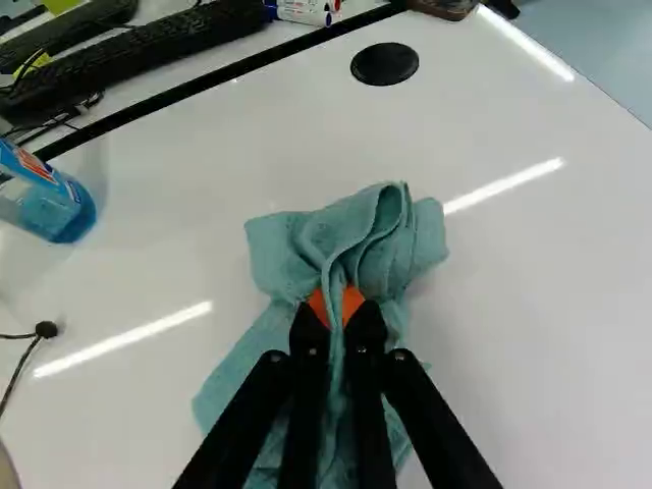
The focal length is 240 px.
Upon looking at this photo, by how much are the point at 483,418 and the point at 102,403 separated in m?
0.310

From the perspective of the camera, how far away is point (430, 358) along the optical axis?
0.617ft

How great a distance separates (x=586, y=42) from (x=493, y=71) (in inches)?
80.17

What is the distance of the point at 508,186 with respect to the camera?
23.5 centimetres

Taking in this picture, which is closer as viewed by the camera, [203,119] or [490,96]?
[490,96]

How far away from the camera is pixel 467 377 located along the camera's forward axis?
0.180 m

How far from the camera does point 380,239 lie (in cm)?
15.8

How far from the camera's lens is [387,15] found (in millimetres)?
377

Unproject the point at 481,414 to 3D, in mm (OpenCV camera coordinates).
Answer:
(104, 115, 170)

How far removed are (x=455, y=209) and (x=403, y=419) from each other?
7.49 inches

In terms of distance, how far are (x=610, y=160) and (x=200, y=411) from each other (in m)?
0.426

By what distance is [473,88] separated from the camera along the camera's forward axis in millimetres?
290

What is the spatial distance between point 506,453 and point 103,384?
32.7 centimetres

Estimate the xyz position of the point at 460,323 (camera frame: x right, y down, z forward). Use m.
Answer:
(0.101, 0.057, 0.195)

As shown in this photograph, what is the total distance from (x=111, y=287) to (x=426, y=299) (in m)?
0.311

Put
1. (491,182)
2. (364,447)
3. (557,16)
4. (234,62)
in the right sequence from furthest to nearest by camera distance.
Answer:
(557,16), (234,62), (491,182), (364,447)

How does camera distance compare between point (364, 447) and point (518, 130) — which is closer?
point (364, 447)

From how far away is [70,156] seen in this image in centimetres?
33.7

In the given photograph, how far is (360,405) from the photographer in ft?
0.326

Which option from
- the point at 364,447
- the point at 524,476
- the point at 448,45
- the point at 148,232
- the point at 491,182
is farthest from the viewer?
the point at 448,45

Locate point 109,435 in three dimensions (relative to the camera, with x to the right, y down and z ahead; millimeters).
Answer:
(-187, 152, 193)

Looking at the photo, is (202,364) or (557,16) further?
(557,16)

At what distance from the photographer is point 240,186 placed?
276 millimetres
